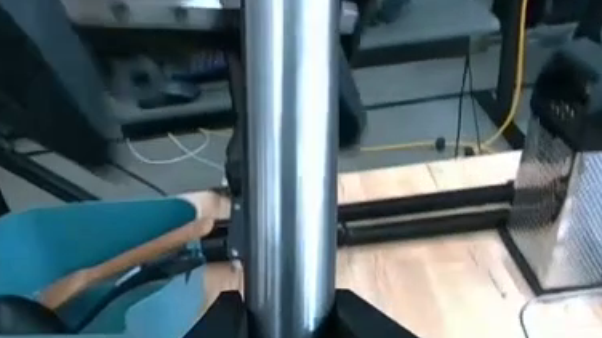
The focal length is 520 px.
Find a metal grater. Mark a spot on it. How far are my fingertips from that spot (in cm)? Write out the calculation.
Where the fingertips would meet: pixel (291, 309), depth ~ 10.9 cm
Metal grater: pixel (586, 127), depth ~ 46.9 cm
Ahead = object depth - fingertip depth = 46.9 - 10.9 = 36.0 cm
Right of the fingertips ~ 30.4 cm
Down from the fingertips ~ -10.3 cm
Straight-line distance = sqrt(ahead**2 + right**2 + down**2) = sqrt(36.0**2 + 30.4**2 + (-10.3)**2) = 48.2 cm
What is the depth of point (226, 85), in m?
1.07
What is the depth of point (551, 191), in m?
0.54
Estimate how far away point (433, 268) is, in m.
0.64
